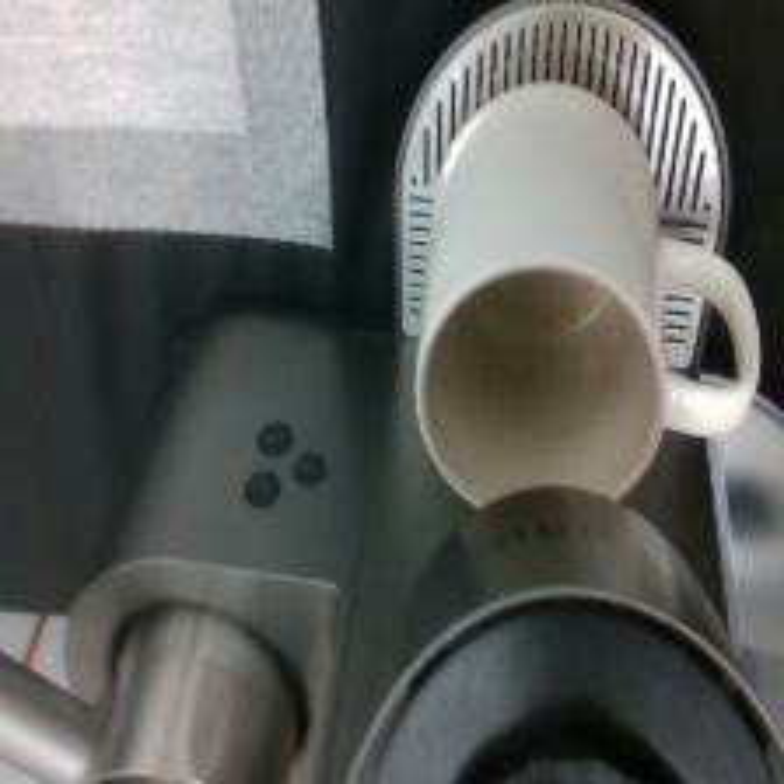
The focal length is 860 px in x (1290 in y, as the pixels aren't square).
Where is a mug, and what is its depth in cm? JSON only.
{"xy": [540, 362], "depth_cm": 40.4}
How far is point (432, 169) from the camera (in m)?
0.392
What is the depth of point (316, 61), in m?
0.404
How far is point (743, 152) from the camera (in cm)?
39.2
